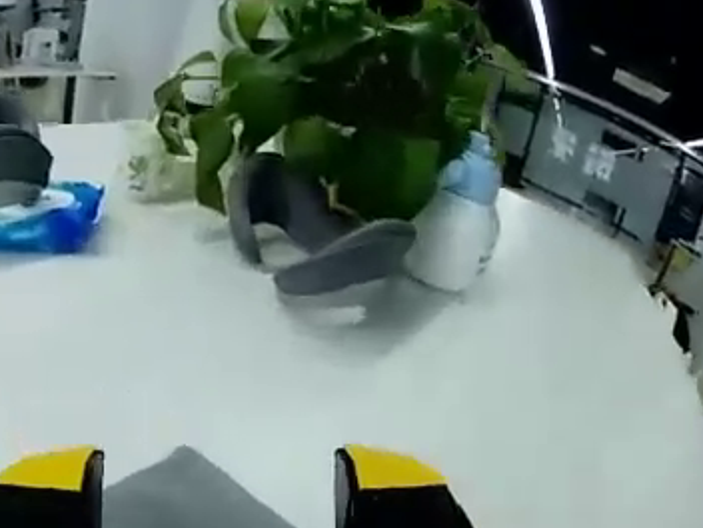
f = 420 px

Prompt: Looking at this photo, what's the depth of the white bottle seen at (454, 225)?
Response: I'd say 388 mm.

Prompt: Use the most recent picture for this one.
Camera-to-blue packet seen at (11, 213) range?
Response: 247 mm from the camera.

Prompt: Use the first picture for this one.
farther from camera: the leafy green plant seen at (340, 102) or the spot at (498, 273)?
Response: It's the spot at (498, 273).

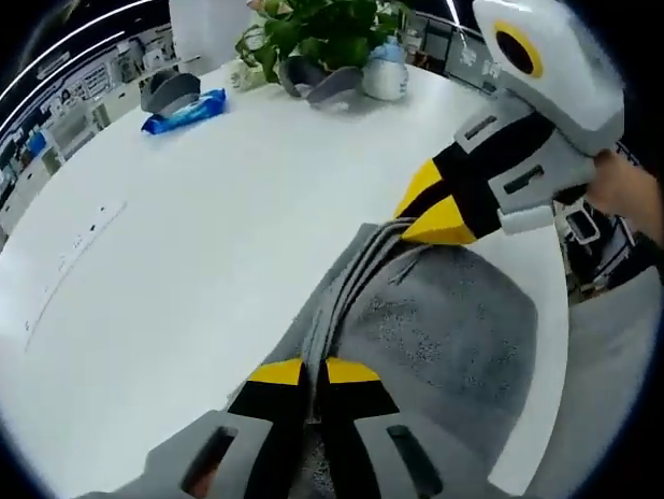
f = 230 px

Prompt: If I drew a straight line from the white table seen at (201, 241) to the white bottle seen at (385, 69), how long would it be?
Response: About 455 mm.

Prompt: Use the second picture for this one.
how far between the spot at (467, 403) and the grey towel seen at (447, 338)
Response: Close to 50 mm.

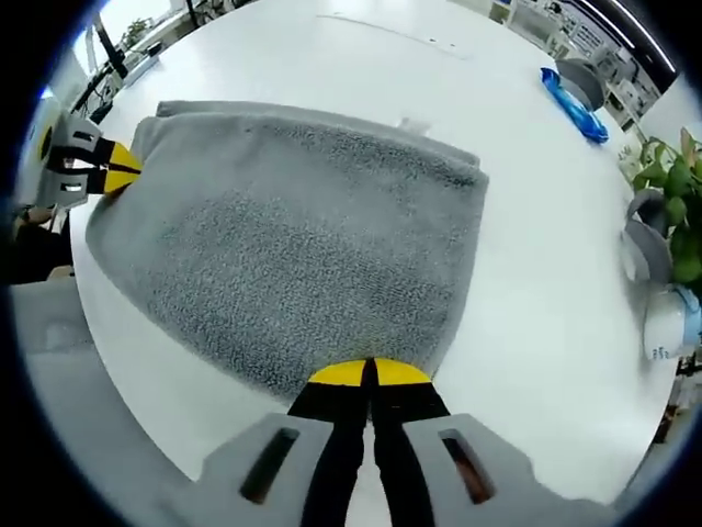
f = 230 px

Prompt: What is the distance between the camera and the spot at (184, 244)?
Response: About 119 mm from the camera.

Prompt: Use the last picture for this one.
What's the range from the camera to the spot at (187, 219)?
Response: 124 mm or so.

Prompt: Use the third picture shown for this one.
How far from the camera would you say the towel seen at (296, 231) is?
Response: The towel seen at (296, 231) sits about 124 mm away.

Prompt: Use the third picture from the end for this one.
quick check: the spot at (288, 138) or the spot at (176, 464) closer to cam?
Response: The spot at (176, 464) is closer.

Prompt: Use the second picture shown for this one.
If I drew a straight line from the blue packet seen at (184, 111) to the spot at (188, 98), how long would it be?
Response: Approximately 26 mm.

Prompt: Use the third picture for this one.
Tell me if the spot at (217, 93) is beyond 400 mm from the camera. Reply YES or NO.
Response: NO

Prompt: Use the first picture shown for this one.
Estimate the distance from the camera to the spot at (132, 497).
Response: The spot at (132, 497) sits about 137 mm away.

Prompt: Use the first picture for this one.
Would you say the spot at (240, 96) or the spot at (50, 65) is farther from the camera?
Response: Looks like the spot at (50, 65).

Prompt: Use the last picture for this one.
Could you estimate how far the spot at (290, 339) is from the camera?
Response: Maybe 112 mm.

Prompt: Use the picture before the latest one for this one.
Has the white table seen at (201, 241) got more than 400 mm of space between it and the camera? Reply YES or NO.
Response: NO

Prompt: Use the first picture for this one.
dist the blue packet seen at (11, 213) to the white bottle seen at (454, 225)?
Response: The distance is about 382 mm.

